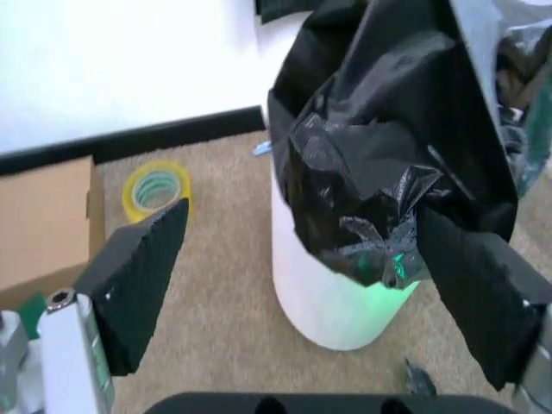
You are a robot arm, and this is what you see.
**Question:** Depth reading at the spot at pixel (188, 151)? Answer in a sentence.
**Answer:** From the viewpoint of this photo, the spot at pixel (188, 151) is 58.3 cm away.

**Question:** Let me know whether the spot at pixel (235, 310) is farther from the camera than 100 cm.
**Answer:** No.

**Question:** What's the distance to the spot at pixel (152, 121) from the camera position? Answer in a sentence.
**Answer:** Relative to the camera, the spot at pixel (152, 121) sits at a depth of 55.2 cm.

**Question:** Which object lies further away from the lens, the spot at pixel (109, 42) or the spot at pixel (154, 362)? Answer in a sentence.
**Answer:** Between the spot at pixel (154, 362) and the spot at pixel (109, 42), the one that lies farther from the camera is the spot at pixel (109, 42).

